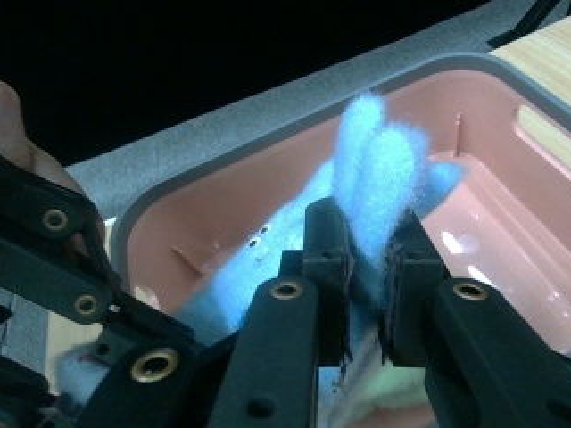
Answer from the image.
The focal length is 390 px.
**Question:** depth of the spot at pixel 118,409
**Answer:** 4.8cm

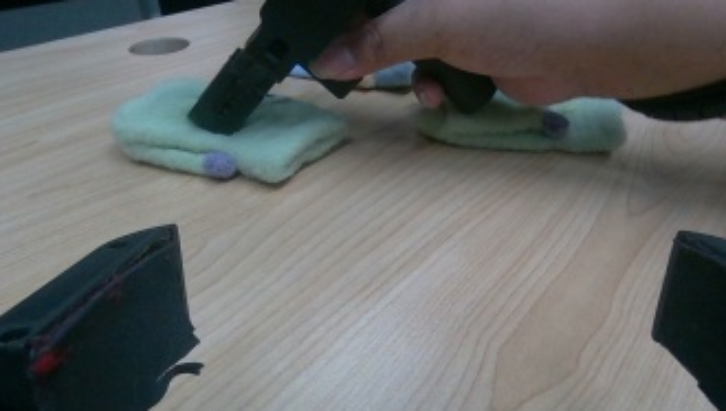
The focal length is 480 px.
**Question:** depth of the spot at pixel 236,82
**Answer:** 22.5cm

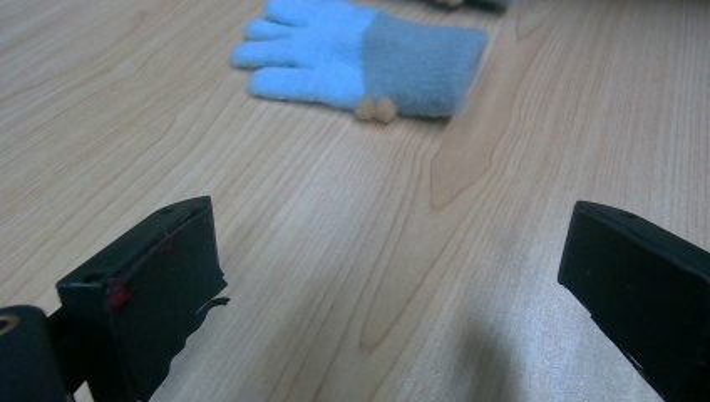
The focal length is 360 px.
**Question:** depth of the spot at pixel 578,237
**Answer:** 8.3cm

